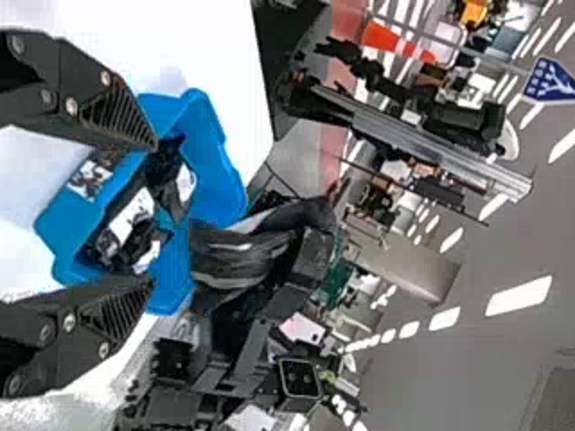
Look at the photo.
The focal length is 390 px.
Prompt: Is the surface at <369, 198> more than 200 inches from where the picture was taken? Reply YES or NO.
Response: YES.

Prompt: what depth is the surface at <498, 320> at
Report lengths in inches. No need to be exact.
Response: ~176 inches.

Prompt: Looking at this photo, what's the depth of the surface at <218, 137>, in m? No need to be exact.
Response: ~0.48 metres.

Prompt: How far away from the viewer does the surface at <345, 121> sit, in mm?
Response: ~1981 millimetres.

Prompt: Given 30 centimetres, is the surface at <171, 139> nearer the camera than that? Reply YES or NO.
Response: NO.

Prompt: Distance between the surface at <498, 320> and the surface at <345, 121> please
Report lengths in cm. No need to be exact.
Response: ~369 centimetres.

